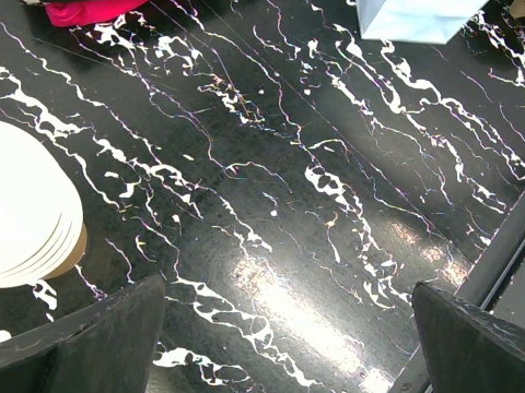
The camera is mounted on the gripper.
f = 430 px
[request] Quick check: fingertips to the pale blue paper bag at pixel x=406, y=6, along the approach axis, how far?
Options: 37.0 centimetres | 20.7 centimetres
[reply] 37.0 centimetres
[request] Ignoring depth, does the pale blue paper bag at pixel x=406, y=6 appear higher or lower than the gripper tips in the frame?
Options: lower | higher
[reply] higher
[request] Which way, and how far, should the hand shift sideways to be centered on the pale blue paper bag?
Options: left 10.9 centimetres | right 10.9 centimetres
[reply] right 10.9 centimetres
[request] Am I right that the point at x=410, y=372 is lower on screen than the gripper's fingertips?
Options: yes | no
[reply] yes
